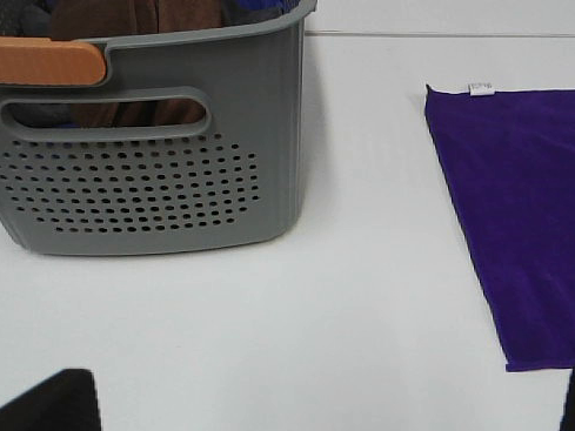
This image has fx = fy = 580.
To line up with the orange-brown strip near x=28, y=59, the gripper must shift left.
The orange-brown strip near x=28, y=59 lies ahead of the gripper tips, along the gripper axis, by 22.3 centimetres.
